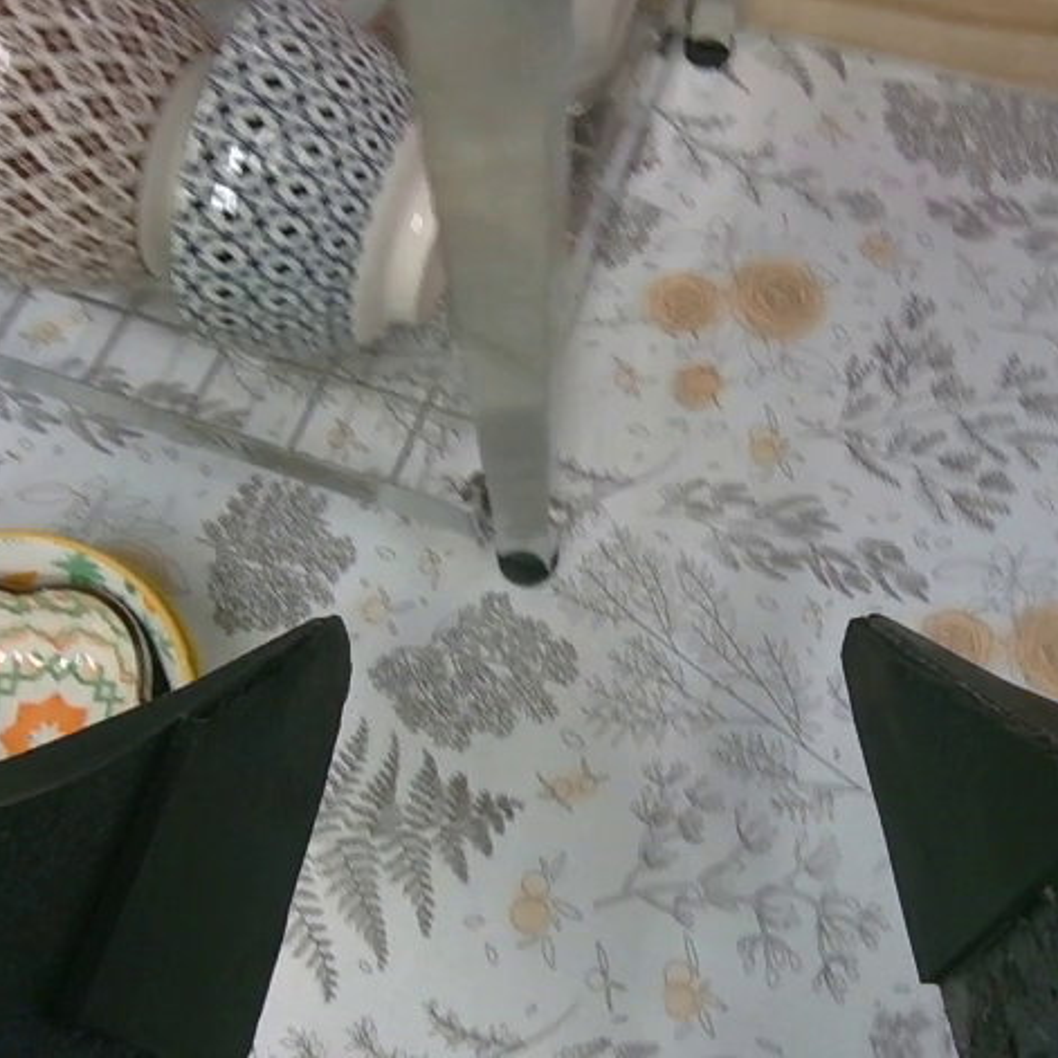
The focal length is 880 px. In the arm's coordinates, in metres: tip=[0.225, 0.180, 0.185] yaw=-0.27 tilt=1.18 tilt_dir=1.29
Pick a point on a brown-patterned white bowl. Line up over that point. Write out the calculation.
Brown-patterned white bowl: at (57, 70)
Going straight down, the gripper lands at: (595, 729)
Offset right in the image ≈ -0.145 m
Offset up in the image ≈ 0.162 m
Image right, in the arm's axes = (cos(yaw), sin(yaw)) = (cos(-0.27), sin(-0.27)) = (0.964, -0.267)
Image up, in the arm's axes = (-sin(yaw), cos(yaw)) = (0.267, 0.964)
Move = offset right × image right + offset up × image up = -0.145 × (0.964, -0.267) + 0.162 × (0.267, 0.964) = (-0.097, 0.195) m
Target = tip + move = (0.225, 0.180) + (-0.097, 0.195) = (0.128, 0.375) m
Distance to move = √((-0.097)² + 0.195²) = 0.218 m
Lined up already (within 0.02 m)? 0.218 ≥ 0.02, so no
